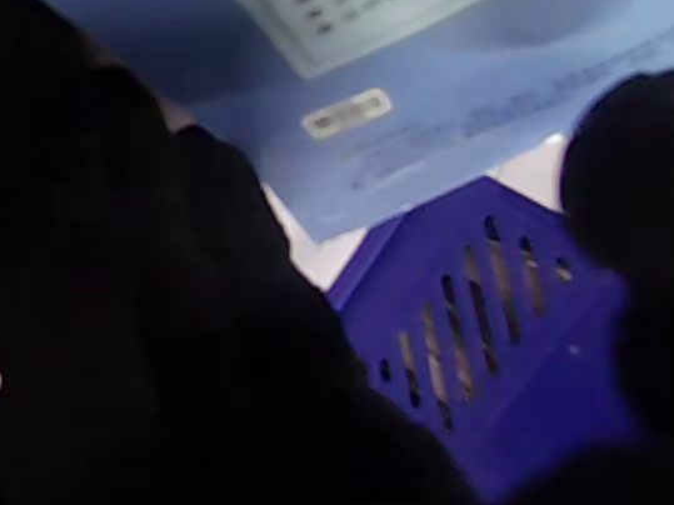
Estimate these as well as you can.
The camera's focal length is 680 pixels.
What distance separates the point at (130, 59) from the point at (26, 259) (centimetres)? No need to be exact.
Best guess: 3 cm.

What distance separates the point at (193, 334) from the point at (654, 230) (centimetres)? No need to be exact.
Best guess: 6 cm.

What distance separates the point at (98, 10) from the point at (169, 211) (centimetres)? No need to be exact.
Best guess: 3 cm.

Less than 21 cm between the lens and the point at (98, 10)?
Yes

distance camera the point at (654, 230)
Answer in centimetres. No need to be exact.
The point at (654, 230) sits about 9 cm away.

